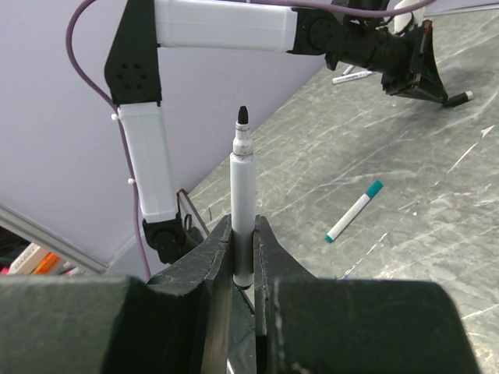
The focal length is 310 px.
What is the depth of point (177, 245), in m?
0.517
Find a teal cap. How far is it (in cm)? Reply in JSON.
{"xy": [376, 186], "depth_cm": 46.8}
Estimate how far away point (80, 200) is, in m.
0.737
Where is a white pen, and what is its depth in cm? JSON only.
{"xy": [357, 77], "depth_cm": 70.9}
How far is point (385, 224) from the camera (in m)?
0.425
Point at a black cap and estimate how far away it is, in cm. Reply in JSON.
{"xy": [243, 120], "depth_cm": 10.4}
